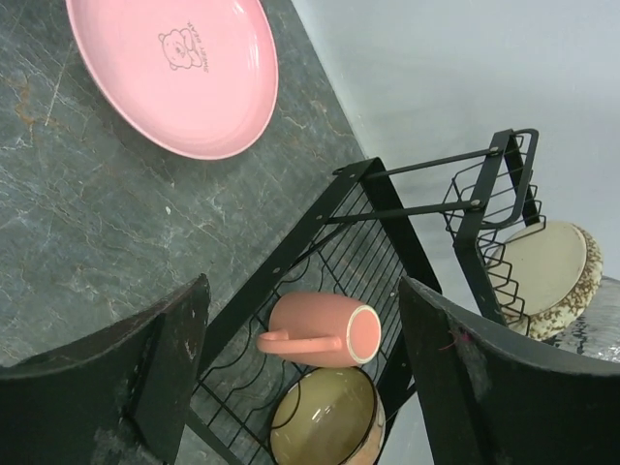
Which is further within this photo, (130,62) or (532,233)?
(532,233)

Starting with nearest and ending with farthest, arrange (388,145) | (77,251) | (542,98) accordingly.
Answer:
(77,251) → (542,98) → (388,145)

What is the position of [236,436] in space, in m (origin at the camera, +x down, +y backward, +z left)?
(0.217, -0.402, 0.076)

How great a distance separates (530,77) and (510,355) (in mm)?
530

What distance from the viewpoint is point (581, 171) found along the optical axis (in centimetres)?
51.8

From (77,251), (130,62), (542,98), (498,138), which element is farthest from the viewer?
(542,98)

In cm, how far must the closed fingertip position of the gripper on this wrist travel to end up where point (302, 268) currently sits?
35.8

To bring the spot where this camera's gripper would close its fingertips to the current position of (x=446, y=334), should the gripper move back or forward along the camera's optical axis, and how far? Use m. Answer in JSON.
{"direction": "back", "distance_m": 0.050}

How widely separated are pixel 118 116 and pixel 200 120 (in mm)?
86

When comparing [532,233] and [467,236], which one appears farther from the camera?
[532,233]

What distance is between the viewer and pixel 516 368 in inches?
2.60

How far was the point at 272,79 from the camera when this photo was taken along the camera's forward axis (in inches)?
15.39

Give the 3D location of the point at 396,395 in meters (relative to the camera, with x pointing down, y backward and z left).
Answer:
(0.228, -0.528, -0.124)

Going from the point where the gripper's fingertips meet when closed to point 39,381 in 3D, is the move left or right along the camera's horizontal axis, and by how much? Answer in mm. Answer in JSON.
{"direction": "left", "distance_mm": 37}

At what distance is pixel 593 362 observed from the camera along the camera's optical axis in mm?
68

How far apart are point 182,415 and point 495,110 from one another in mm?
560

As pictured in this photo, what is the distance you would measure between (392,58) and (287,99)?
17.4 centimetres

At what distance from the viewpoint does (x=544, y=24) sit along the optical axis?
44.6 centimetres

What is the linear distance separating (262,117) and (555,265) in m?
0.338

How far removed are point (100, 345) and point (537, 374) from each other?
0.283ft

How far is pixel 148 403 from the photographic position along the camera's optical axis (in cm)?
9.1

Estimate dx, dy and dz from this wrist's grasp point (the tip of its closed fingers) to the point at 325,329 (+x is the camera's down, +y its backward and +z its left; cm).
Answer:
(7.5, -22.6, -1.9)

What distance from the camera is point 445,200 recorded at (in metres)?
0.645

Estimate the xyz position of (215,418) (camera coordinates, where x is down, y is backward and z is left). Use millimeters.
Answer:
(193, -391, 96)

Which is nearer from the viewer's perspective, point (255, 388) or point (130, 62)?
point (130, 62)

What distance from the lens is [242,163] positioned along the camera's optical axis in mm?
455

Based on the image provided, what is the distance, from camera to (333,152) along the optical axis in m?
0.584
